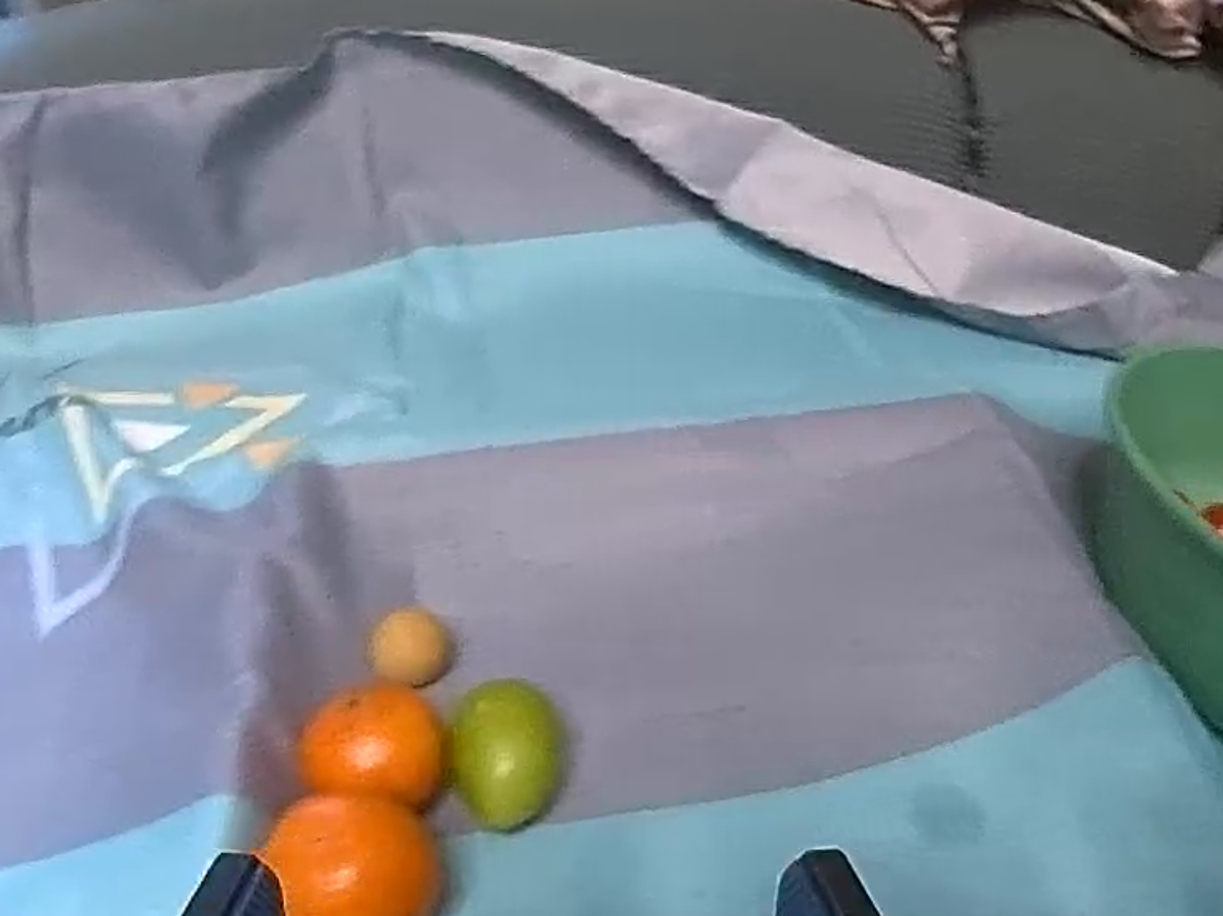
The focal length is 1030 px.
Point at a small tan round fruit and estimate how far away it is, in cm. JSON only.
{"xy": [410, 643], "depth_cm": 32.9}
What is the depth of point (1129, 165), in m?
0.587
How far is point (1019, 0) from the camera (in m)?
0.579
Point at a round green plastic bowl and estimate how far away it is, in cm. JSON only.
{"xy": [1195, 531], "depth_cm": 26.6}
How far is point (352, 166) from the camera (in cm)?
55.8
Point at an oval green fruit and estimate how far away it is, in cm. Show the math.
Location: (506, 750)
Opposite edges: (503, 681), (512, 832)
Span in the image = √((512 - 503)² + (832 - 681)²) = 151 px
Actual span ≈ 4.3 cm
Distance = focal length · actual span / span in the image = 1030 · 4.3 / 151 = 29.3 cm
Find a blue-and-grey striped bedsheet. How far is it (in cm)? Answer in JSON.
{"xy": [714, 498], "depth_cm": 38.5}
